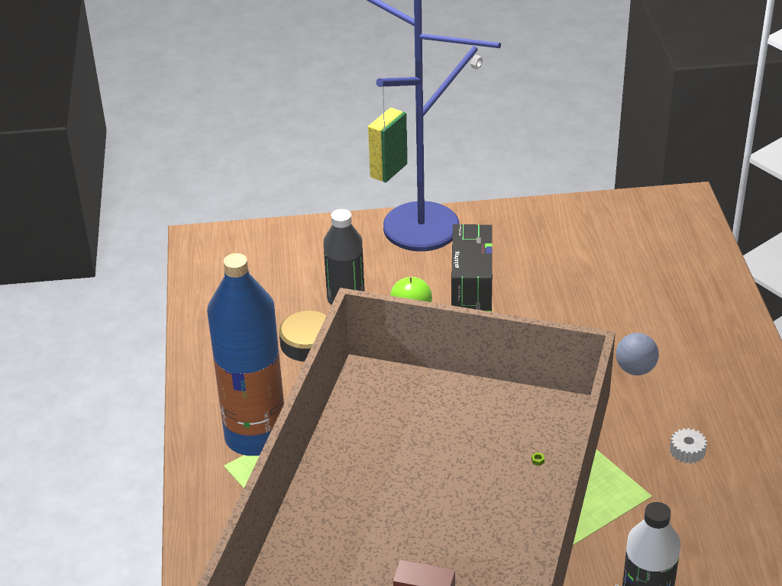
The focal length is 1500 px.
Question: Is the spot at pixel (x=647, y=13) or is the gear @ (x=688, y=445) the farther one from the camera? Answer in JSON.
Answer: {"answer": "spot at pixel (x=647, y=13)"}

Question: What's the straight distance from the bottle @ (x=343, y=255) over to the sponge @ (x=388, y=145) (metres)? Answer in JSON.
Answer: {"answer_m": 0.18}

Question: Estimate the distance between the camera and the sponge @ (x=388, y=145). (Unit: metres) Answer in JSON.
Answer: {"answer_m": 2.28}

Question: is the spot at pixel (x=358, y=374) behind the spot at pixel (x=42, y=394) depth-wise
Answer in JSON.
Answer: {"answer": false}

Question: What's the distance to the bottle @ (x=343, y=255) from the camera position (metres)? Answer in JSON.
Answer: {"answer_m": 2.26}

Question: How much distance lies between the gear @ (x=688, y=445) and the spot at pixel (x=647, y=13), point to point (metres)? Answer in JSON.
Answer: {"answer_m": 1.38}

